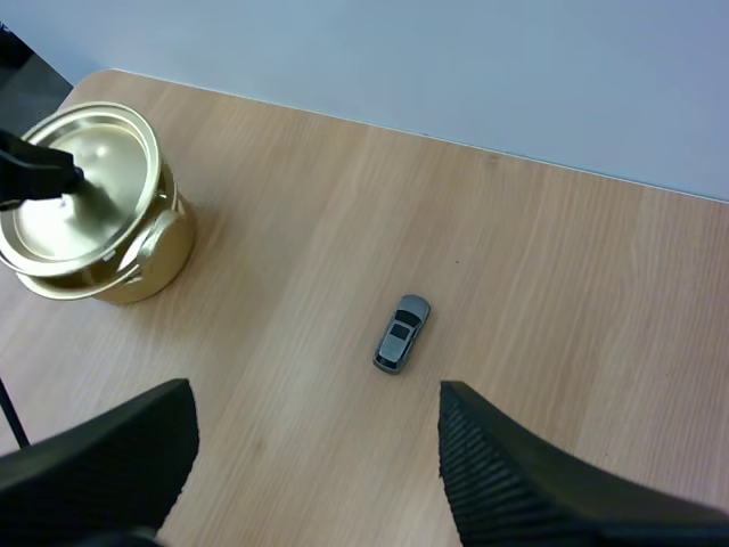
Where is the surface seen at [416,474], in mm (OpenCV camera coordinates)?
(37, 148, 332)

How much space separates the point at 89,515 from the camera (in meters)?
0.074

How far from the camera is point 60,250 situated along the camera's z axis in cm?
37.7

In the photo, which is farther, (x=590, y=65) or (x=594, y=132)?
(x=594, y=132)

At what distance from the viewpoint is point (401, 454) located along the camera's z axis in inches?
13.35

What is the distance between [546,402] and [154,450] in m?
0.306

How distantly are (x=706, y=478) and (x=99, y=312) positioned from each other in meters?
0.529

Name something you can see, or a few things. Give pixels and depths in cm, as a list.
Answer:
- small grey toy car [400, 333]: 35.1 cm

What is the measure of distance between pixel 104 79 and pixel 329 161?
0.360m

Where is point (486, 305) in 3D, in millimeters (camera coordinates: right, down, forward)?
(100, 23, 369)

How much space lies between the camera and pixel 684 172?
350mm

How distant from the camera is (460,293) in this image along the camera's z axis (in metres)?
0.378

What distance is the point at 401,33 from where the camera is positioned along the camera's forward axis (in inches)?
13.23

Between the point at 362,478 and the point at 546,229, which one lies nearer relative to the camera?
the point at 362,478

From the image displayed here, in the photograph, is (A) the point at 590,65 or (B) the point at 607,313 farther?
(B) the point at 607,313

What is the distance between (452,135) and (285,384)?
28.0 centimetres

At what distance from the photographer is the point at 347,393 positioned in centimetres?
36.4

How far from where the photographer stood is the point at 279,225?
0.439 m
